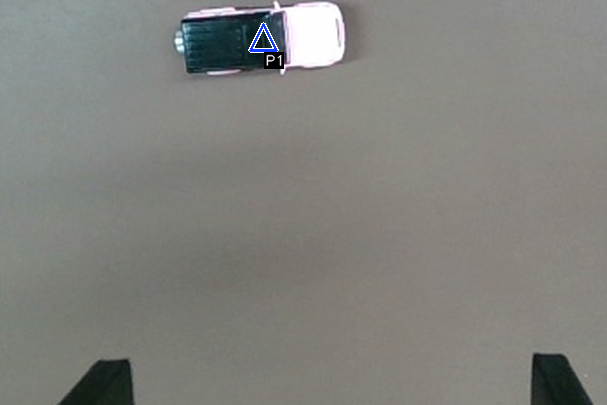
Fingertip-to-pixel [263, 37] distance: 39.1 centimeters.
